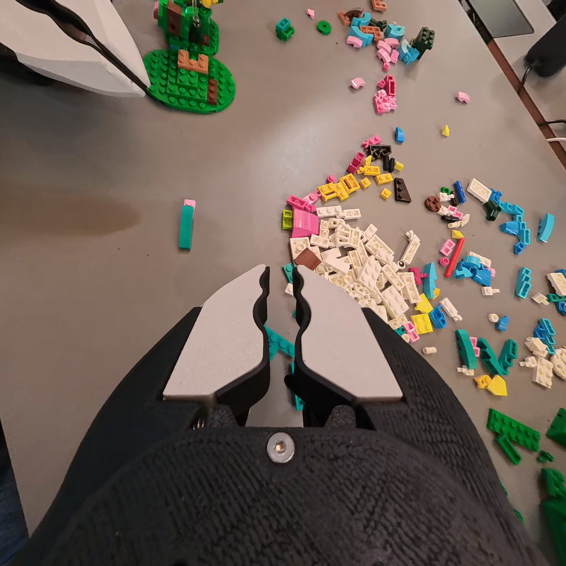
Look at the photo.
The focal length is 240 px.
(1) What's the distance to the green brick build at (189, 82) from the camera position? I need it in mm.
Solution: 201
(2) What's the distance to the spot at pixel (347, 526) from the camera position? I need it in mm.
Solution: 40
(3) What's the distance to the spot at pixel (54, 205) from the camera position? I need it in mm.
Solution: 170
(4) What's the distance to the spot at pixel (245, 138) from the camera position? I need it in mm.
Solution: 213
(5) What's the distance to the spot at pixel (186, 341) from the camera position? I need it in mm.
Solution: 80
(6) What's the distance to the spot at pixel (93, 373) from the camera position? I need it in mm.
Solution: 153
